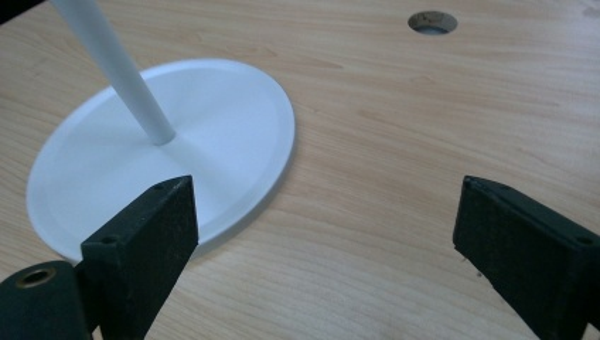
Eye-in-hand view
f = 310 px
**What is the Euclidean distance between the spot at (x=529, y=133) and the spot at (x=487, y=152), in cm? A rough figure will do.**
4 cm.

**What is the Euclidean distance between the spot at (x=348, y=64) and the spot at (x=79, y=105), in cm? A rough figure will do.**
26 cm.

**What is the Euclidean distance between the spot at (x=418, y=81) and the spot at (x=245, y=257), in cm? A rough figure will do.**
21 cm.

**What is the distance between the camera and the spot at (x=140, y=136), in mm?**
248 mm.

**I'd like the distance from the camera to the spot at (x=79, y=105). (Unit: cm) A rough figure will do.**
30 cm.

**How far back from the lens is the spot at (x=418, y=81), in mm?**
268 mm.

